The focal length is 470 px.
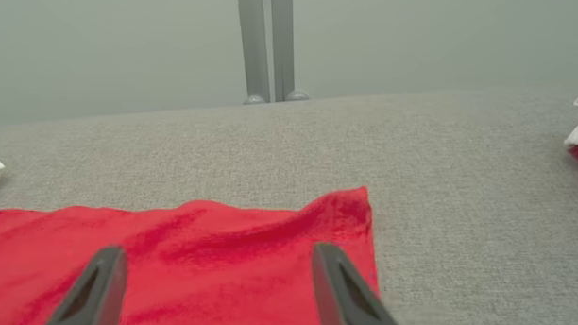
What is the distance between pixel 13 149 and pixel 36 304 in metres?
0.232

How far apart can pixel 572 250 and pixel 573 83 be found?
0.249 m

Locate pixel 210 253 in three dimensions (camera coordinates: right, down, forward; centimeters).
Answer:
(-4.4, 5.1, 25.5)

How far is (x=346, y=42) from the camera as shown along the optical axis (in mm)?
746

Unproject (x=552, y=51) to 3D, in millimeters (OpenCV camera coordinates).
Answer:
(368, -154, 755)

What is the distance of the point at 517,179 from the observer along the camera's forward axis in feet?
1.063

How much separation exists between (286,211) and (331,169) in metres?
0.063

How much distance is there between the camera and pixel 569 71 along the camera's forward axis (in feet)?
2.526

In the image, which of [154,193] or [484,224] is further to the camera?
[154,193]

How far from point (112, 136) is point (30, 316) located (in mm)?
219

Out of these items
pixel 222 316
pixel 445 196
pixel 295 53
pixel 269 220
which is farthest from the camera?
pixel 295 53

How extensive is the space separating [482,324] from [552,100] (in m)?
0.269

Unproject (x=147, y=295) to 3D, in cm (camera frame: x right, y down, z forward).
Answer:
(-7.2, 6.8, 22.7)

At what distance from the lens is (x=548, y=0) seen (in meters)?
0.720

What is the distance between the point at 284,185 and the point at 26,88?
0.639 m

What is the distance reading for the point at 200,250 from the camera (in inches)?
10.08

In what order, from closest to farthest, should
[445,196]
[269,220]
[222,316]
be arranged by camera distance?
[222,316]
[269,220]
[445,196]

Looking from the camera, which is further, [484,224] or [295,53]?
[295,53]

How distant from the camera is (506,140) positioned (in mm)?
369

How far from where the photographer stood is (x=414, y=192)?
0.312 meters

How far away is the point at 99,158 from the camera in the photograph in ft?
1.209

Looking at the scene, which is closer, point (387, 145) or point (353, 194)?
point (353, 194)

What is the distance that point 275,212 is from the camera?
0.284m
